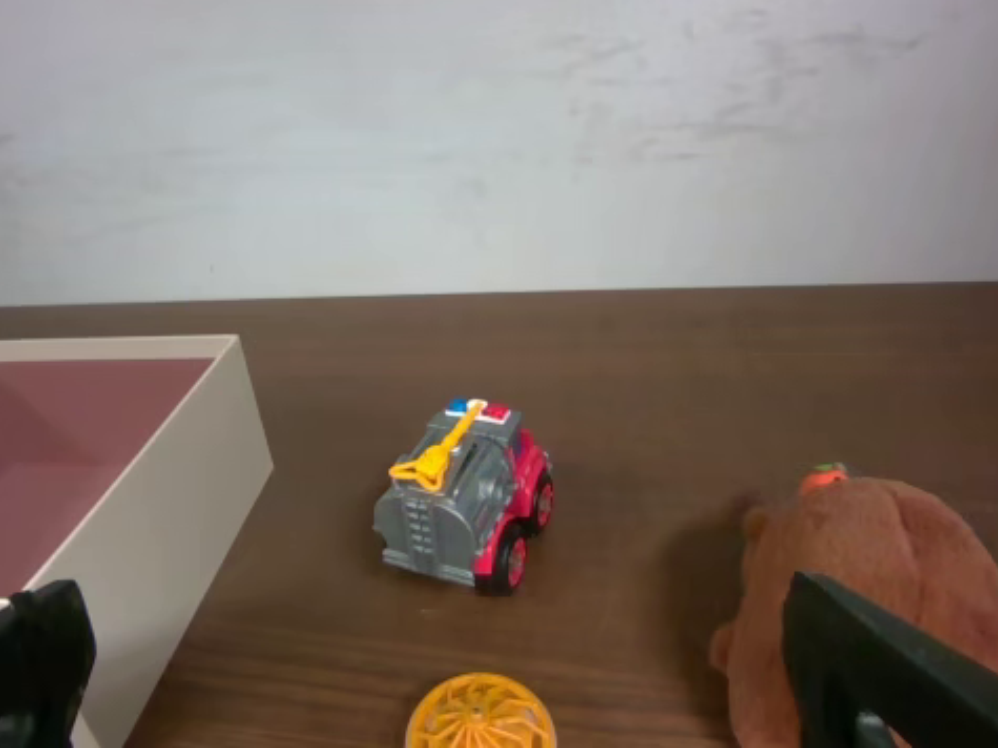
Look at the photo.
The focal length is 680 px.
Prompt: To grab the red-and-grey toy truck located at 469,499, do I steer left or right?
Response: Right

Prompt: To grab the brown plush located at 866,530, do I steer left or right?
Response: Right

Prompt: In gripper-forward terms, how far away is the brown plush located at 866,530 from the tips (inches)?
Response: Approximately 4.3 in

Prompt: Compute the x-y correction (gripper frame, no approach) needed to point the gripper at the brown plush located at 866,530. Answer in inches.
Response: Right: 5.7 in; down: 2.7 in

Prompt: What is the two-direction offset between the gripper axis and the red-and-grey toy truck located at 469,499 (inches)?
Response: Right: 0.8 in; down: 4.0 in

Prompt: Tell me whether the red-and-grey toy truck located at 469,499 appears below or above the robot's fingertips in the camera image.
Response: Above

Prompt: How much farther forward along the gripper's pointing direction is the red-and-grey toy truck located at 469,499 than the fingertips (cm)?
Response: Approximately 17.1 cm

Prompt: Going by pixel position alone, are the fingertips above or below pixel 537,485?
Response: Below

